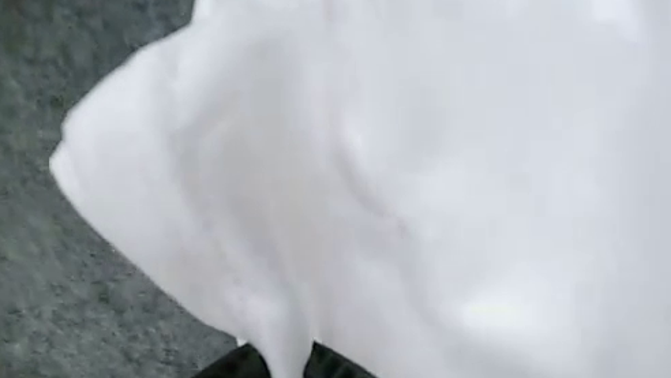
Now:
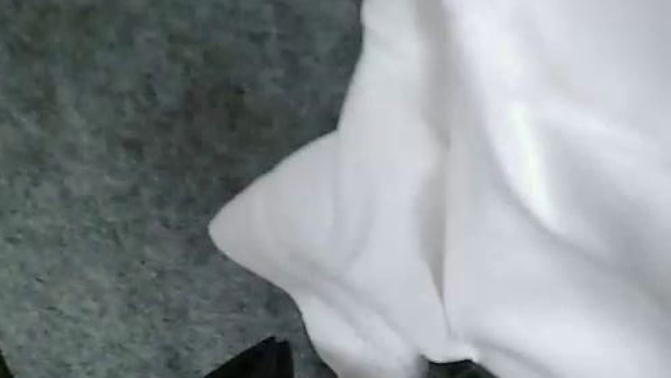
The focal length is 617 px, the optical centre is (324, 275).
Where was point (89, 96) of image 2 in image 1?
[21, 64]
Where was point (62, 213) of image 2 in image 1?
[6, 167]
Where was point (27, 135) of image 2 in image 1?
out of view
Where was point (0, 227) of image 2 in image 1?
out of view
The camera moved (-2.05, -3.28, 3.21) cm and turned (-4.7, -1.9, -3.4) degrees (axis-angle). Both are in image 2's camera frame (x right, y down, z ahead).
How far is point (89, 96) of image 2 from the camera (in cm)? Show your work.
In image 1: (21, 64)
Lens distortion: small
Without the rotation = (21, 64) rotated by (4.7, 1.9, 3.4) degrees = (51, -8)
Shift in y = -8 - 96 = -104 px
Pixels from centre = -8 - 275 = -283 px
Depth = (focal length * move down - pixels from centre * move ahead) / shift = (617 * (-3.28) - (-283) * 3.21) / (-104) = (-2023.76 - (-908.43)) / (-104) = -1115.33 / (-104) = 10.7 cm
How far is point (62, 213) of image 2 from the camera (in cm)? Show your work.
In image 1: (6, 167)
Lens distortion: small
Without the rotation = (6, 167) rotated by (4.7, 1.9, 3.4) degrees = (34, 98)
Shift in y = 98 - 213 = -115 px
Pixels from centre = 98 - 275 = -177 px
Depth = (focal length * move down - pixels from centre * move ahead) / shift = (617 * (-3.28) - (-177) * 3.21) / (-115) = (-2023.76 - (-568.17)) / (-115) = -1455.59 / (-115) = 12.7 cm
